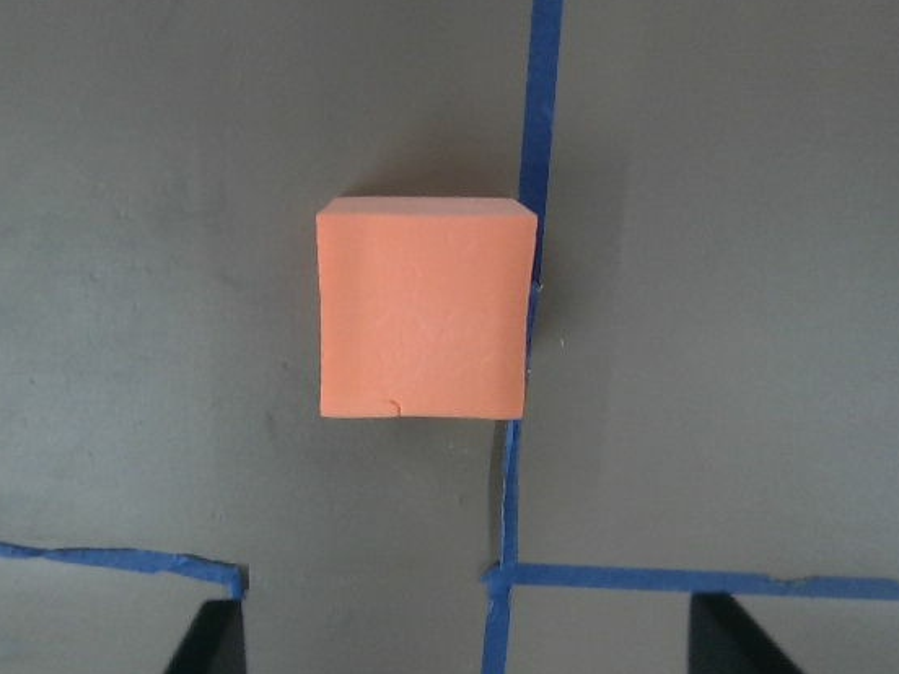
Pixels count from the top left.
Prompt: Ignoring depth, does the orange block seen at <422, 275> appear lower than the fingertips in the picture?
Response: no

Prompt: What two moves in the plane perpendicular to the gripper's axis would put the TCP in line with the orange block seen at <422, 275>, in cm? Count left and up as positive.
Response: 0.8, 7.1

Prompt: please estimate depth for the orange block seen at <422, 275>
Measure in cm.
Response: 21.3

